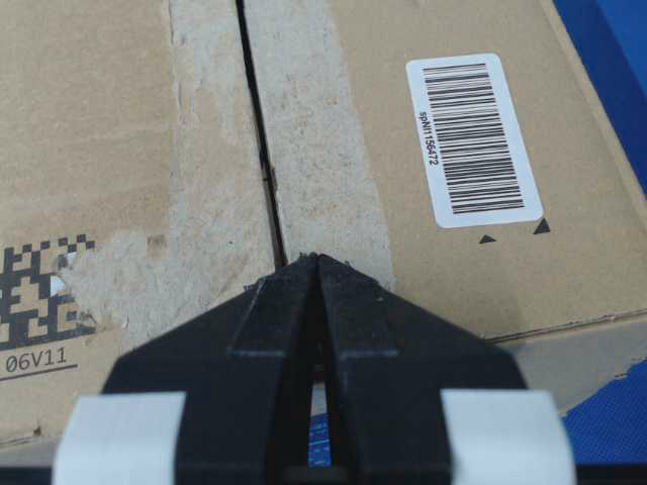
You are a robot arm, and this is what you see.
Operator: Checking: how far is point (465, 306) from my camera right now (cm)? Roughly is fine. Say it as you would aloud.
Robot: sixteen centimetres
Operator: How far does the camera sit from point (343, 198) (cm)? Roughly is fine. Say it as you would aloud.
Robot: seventeen centimetres
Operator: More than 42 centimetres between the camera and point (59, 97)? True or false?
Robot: false
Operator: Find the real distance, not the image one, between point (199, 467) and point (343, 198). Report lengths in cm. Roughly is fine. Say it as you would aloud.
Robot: eleven centimetres
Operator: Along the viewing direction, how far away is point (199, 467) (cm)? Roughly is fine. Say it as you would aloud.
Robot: eight centimetres
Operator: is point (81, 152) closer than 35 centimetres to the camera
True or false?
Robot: true
